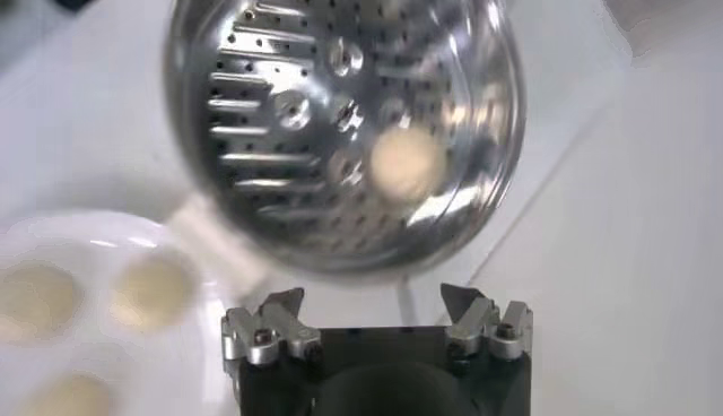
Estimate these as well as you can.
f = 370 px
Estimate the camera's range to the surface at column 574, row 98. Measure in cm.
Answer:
64.4 centimetres.
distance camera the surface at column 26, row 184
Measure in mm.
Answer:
394 millimetres.
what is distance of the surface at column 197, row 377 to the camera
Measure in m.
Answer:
0.451 metres.
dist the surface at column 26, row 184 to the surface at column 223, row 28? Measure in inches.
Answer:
11.1 inches.
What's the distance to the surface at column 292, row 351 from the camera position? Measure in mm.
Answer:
150 millimetres.
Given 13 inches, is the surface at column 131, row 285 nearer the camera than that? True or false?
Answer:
False.
